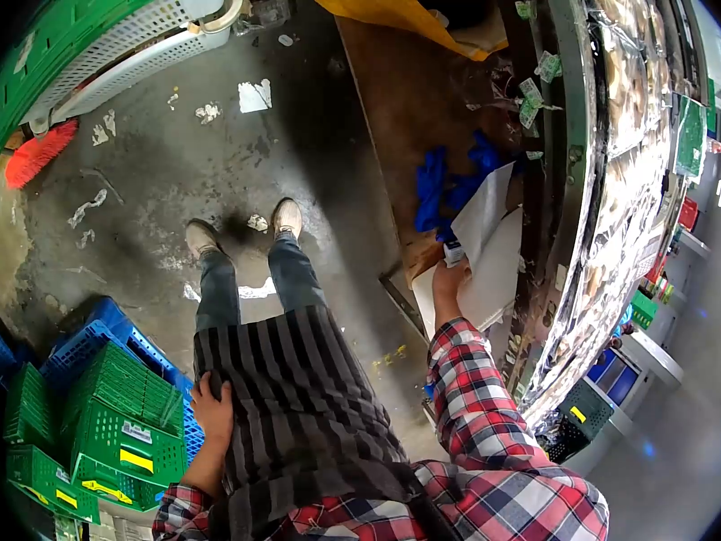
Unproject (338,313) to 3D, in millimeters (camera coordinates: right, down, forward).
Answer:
(-96, 188, 1213)

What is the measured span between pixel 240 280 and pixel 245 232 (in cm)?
19.9

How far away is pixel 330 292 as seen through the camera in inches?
44.47

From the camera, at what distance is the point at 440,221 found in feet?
1.97

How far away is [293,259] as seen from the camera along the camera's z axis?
0.79m

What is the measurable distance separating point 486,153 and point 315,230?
625mm

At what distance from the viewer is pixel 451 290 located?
484 mm

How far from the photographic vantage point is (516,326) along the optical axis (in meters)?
0.36

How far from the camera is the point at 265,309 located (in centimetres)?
104.8

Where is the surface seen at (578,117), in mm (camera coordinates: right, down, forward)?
(162, -116, 136)

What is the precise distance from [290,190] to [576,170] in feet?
2.68

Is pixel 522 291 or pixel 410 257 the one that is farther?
pixel 410 257

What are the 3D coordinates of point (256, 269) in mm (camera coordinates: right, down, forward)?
(-380, -5, 962)

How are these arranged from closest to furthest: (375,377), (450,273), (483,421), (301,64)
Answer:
1. (483,421)
2. (450,273)
3. (301,64)
4. (375,377)

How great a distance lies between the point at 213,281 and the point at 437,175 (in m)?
0.64

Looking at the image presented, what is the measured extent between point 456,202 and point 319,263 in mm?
599

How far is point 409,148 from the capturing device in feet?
1.59

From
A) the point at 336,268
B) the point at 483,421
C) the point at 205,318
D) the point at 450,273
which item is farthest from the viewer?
the point at 336,268

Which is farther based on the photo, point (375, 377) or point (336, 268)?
point (375, 377)

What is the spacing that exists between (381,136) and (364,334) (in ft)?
3.47

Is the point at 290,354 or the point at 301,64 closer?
the point at 290,354

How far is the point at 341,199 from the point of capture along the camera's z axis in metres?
0.96

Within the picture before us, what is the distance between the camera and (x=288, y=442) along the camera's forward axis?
1.121ft
